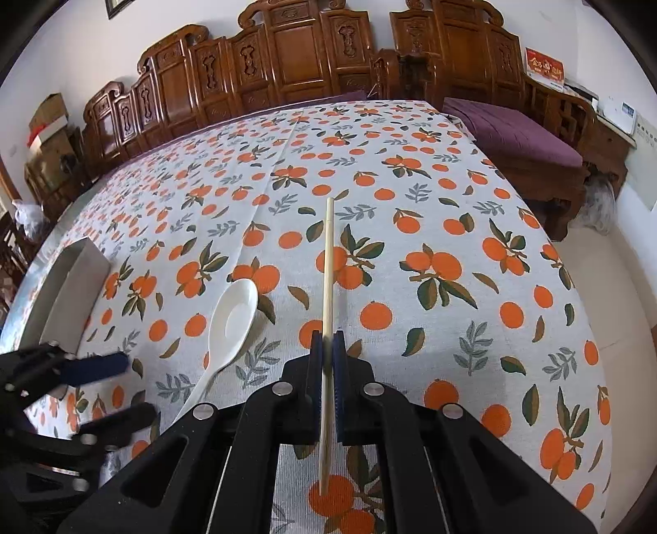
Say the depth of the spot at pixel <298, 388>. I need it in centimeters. 8.3 cm
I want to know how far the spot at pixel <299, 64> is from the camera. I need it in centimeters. 87.1 cm
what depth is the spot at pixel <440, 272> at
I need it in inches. 7.0 in
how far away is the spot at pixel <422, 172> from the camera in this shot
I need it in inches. 10.3 in
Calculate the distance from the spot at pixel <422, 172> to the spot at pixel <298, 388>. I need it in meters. 0.270 m
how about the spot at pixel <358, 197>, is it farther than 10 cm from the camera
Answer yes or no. Yes
